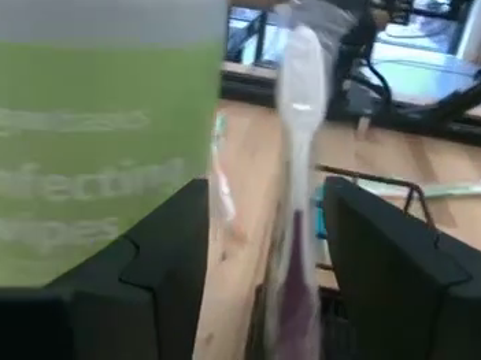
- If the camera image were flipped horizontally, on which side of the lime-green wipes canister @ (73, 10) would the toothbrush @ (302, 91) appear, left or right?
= left
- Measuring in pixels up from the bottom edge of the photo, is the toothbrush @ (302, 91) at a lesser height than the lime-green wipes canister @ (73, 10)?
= yes
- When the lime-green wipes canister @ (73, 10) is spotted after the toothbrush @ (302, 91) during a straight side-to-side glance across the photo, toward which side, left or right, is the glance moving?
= left
